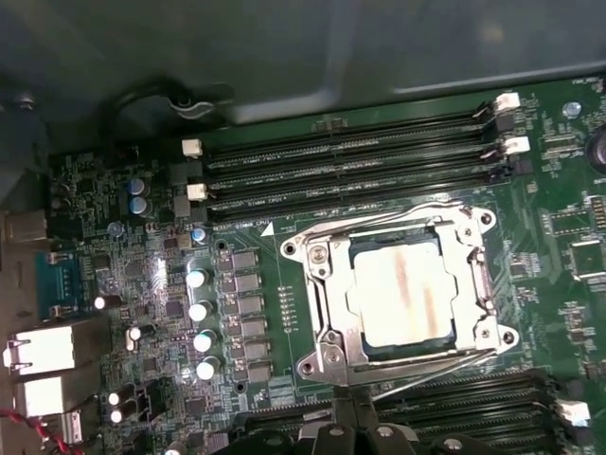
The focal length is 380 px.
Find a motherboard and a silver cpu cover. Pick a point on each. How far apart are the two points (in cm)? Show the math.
Motherboard: pixel (272, 264), depth ≈ 17.6 cm
Silver cpu cover: pixel (399, 282), depth ≈ 17.1 cm
Offset across the image ≈ 5.9 cm
Depth offset = 17.6 - 17.1 = 0.5 cm
Straight-line distance = sqrt(offset across the image^2 + depth offset^2) = sqrt(5.9^2 + 0.5^2) = 5.9 cm
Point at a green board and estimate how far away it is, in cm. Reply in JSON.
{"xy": [543, 245], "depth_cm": 18.0}
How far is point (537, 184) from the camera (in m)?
0.18
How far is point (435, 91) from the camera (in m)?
0.18
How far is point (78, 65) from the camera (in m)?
0.12
